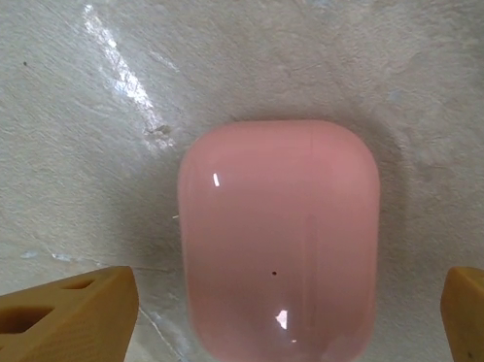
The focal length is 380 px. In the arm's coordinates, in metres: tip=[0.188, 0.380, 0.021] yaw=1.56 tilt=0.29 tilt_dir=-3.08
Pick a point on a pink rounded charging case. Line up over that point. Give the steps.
Pink rounded charging case: at (279, 197)
Going straight down, the gripper lands at: (289, 284)
Offset right in the picture ≈ -0.002 m
Offset up in the picture ≈ 0.027 m
Picture right, in the arm's axes = (cos(yaw), sin(yaw)) = (cos(1.56), sin(1.56)) = (0.011, 1.000)
Picture up, in the arm's axes = (-sin(yaw), cos(yaw)) = (-1.000, 0.011)
Move = offset right × picture right + offset up × picture up = -0.002 × (0.011, 1.000) + 0.027 × (-1.000, 0.011) = (-0.027, -0.002) m
Target = tip + move = (0.188, 0.380) + (-0.027, -0.002) = (0.161, 0.378) m
Distance to move = √((-0.027)² + (-0.002)²) = 0.027 m
Already lined up (within 0.02 m)? 0.027 ≥ 0.02, so no
